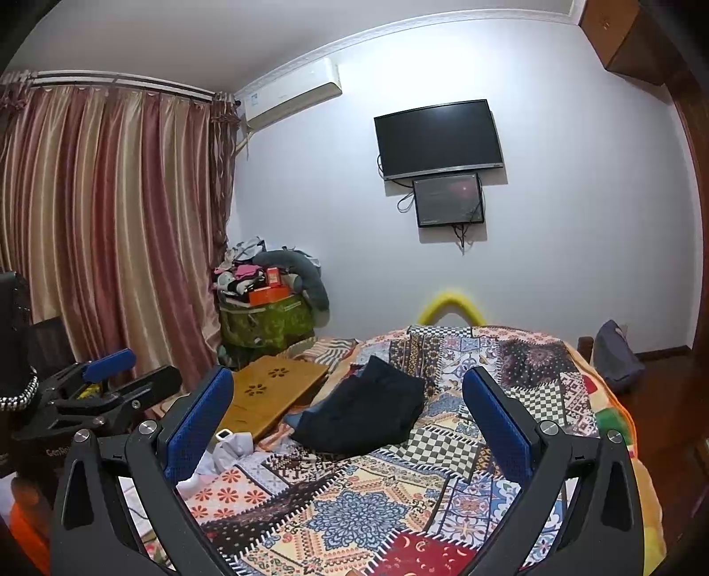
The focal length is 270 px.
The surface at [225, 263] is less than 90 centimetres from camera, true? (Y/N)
N
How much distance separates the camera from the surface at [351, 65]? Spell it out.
one hundred forty-seven centimetres
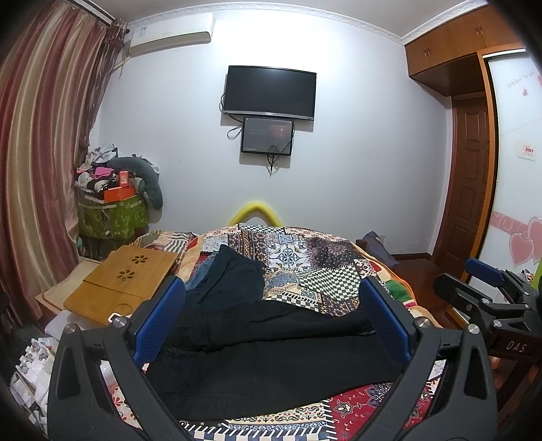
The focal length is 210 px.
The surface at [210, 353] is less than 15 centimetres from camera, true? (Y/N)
N
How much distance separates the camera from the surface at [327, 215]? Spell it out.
one hundred eighty-five centimetres
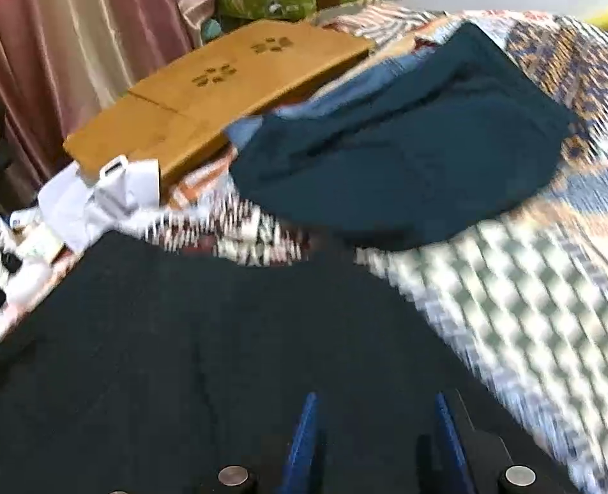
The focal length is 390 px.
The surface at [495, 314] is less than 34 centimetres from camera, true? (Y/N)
Y
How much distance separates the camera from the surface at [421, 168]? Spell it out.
thirty-four centimetres
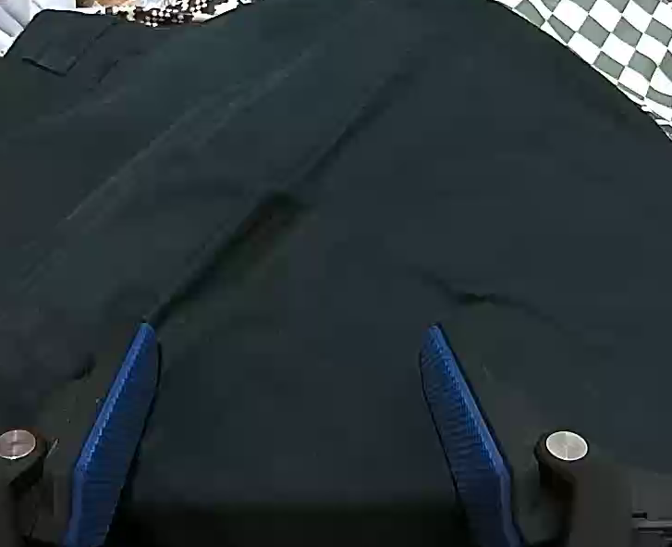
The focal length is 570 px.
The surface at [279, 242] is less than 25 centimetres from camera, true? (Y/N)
Y
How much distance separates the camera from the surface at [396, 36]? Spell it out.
nineteen centimetres
